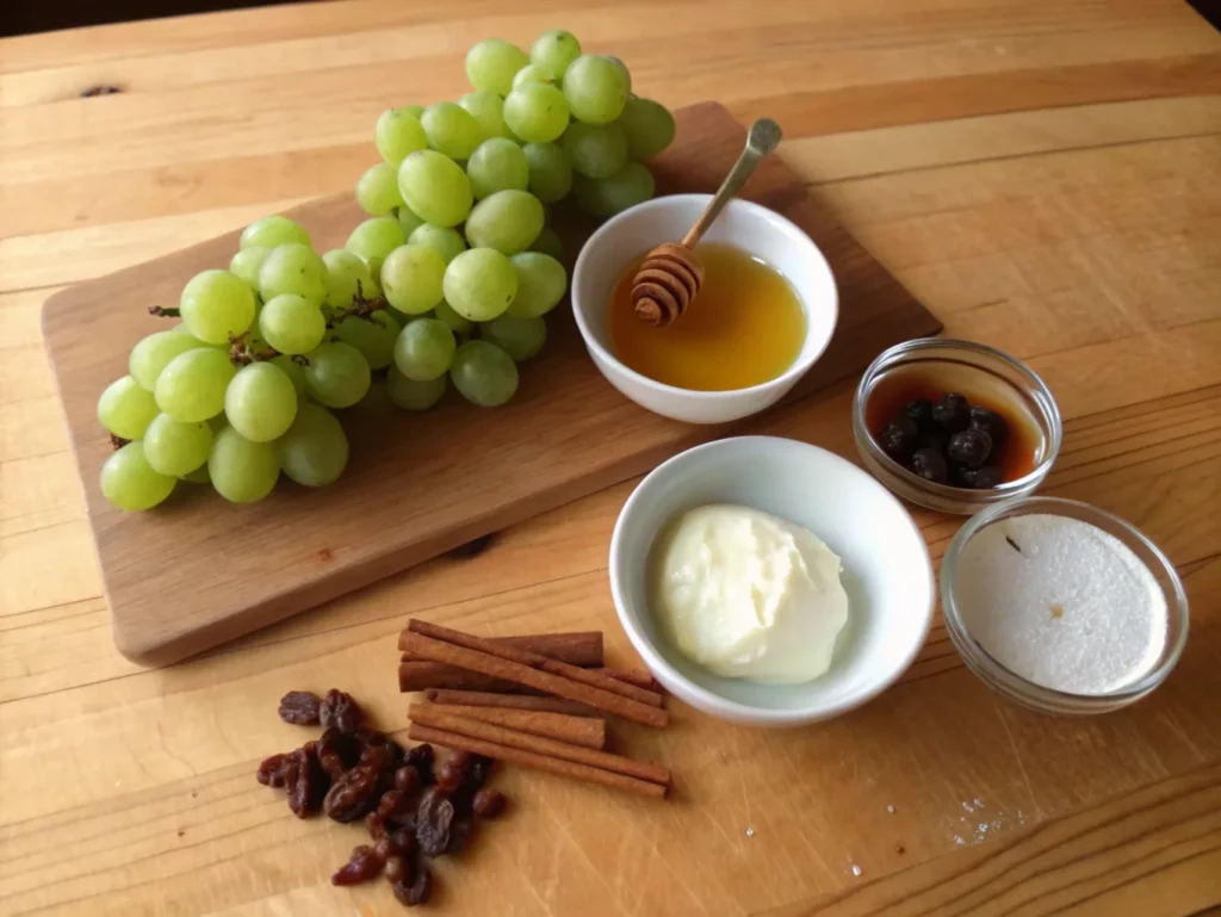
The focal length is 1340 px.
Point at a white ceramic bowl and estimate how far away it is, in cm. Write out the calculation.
Location: (812, 507)
Endpoints: (624, 505), (927, 633)
Size in pixels = √((927 - 624)² + (633 - 505)²) = 329 px
Physical size ≈ 9.7 cm
Distance = focal length · physical size / size in pixels = 1340 · 9.7 / 329 = 39.5 cm
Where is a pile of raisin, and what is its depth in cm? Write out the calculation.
Location: (379, 792)
Endpoints: (280, 716), (460, 846)
Size in pixels = √((460 - 280)² + (846 - 716)²) = 222 px
Physical size ≈ 6.1 cm
Distance = focal length · physical size / size in pixels = 1340 · 6.1 / 222 = 36.8 cm
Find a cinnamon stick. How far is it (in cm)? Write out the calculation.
Location: (535, 677)
Endpoints: (403, 636), (667, 719)
Size in pixels = √((667 - 403)² + (719 - 636)²) = 277 px
Physical size ≈ 8.0 cm
Distance = focal length · physical size / size in pixels = 1340 · 8.0 / 277 = 38.7 cm
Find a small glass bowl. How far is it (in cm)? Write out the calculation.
Location: (1026, 685)
Endpoints: (943, 580), (1184, 642)
Size in pixels = √((1184 - 943)² + (642 - 580)²) = 249 px
Physical size ≈ 7.2 cm
Distance = focal length · physical size / size in pixels = 1340 · 7.2 / 249 = 38.7 cm
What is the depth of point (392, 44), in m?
0.561
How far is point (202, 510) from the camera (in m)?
0.412
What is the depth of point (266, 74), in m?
0.545
